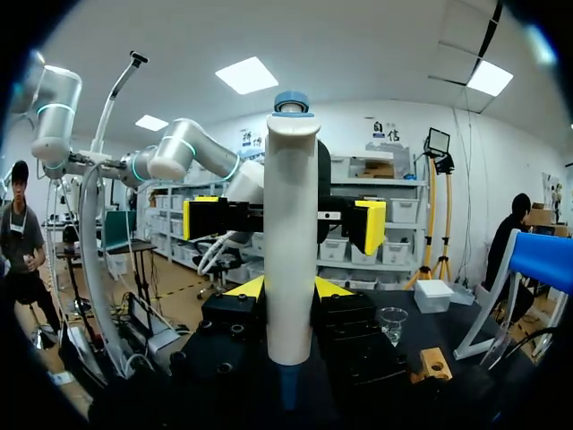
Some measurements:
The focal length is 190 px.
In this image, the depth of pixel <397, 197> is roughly 1976 mm.
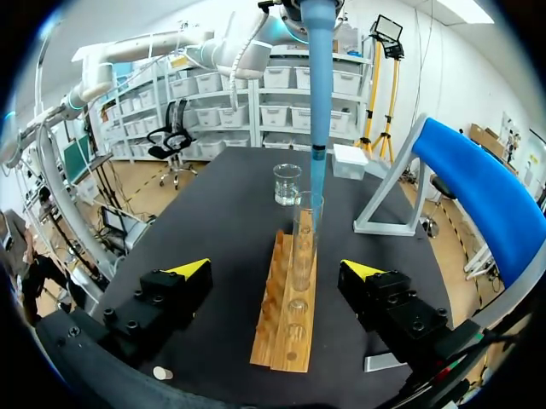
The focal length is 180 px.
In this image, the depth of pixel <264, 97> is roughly 1890 mm.
